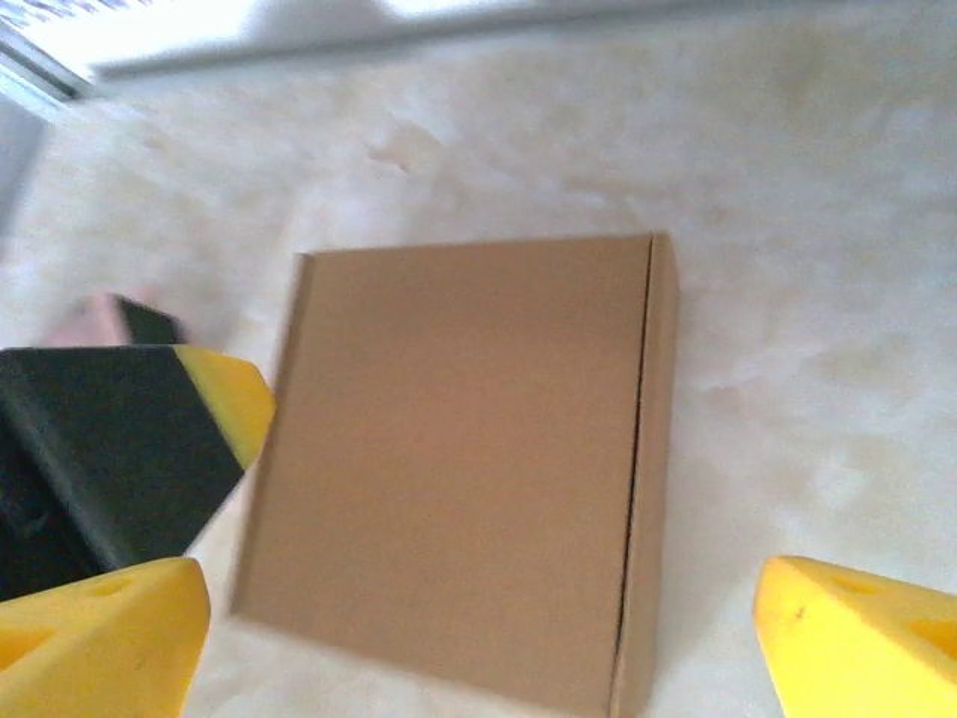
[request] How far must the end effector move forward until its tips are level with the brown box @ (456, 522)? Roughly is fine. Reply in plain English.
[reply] I'd say 3 inches.
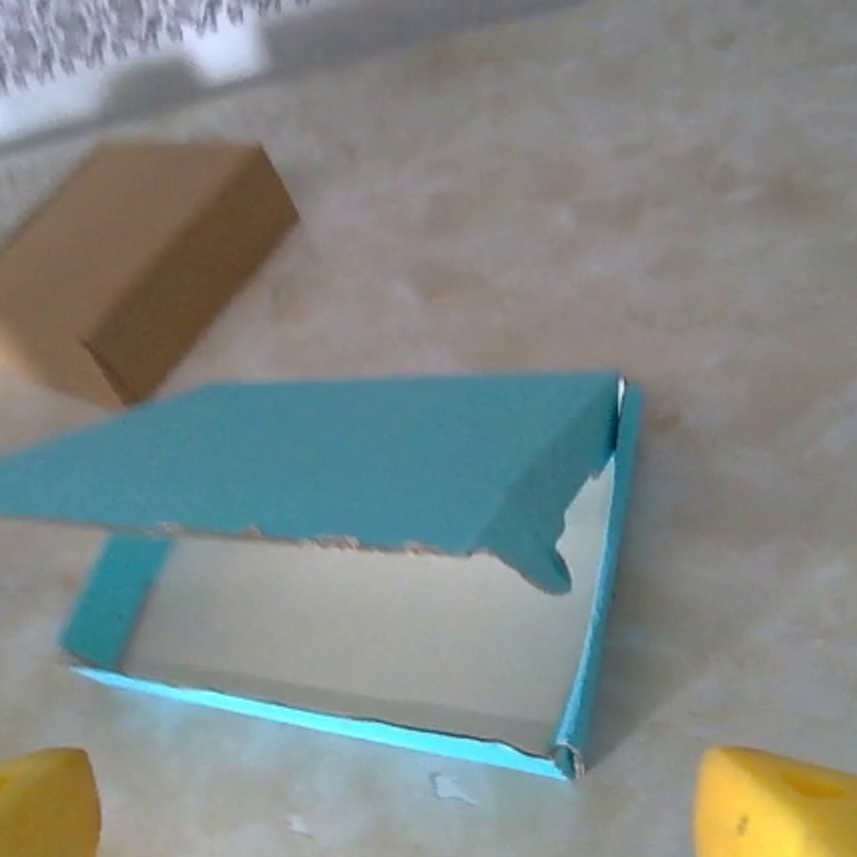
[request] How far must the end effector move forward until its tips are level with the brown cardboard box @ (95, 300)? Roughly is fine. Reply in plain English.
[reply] I'd say 13 inches.
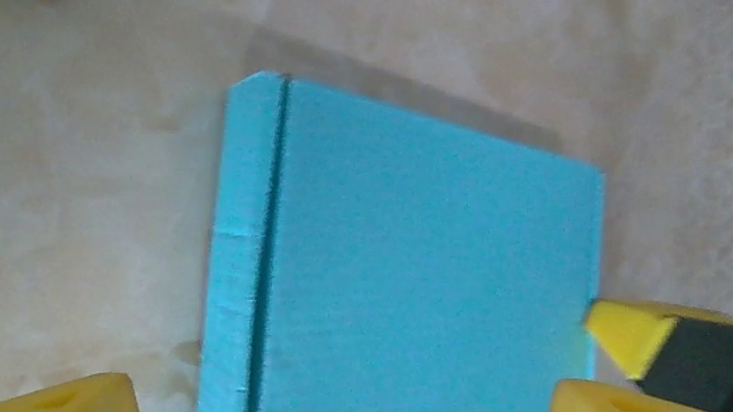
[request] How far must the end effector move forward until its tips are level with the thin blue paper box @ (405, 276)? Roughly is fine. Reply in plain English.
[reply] I'd say 3 inches.
